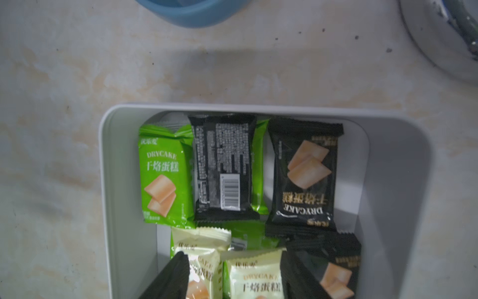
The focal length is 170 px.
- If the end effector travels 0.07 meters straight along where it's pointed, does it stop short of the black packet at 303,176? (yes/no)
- No.
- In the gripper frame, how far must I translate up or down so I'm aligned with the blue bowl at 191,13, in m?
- In the gripper's frame, the vertical correction needed to align with the blue bowl at 191,13 is 0.115 meters up.
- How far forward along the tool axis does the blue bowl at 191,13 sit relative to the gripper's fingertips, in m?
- Measured along the approach axis, the fingertips are short of the blue bowl at 191,13 by 0.065 meters.
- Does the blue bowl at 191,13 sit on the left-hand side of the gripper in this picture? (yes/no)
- Yes.
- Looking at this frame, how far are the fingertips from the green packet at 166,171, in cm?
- The distance separating the green packet at 166,171 from the fingertips is 7.8 centimeters.
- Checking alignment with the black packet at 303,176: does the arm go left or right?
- Measured against the claw, the black packet at 303,176 lies right.
